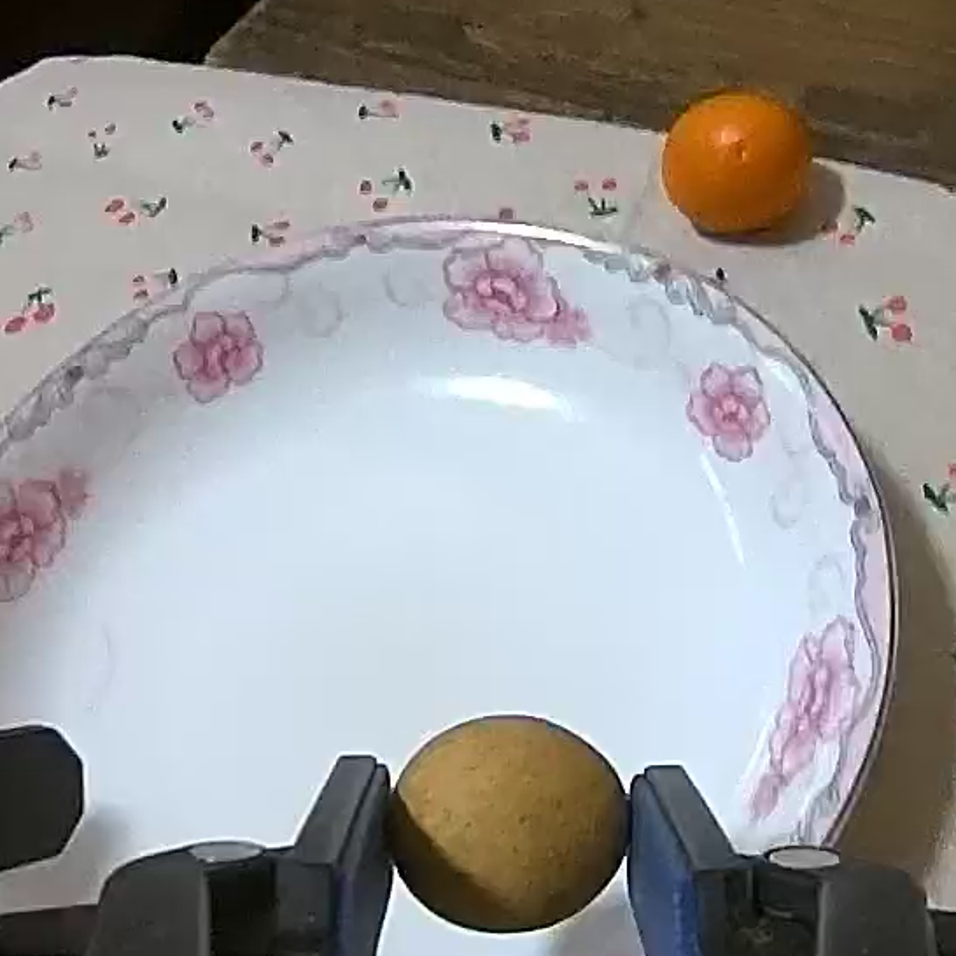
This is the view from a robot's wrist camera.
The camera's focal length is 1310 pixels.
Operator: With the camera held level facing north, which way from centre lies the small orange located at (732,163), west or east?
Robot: East.
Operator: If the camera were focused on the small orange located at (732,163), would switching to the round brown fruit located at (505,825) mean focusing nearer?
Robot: Yes.
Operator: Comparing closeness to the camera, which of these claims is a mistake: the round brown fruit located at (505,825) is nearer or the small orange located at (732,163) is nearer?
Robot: The small orange is nearer.
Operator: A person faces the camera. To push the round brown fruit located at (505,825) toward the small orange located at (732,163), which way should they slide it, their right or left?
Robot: Left.
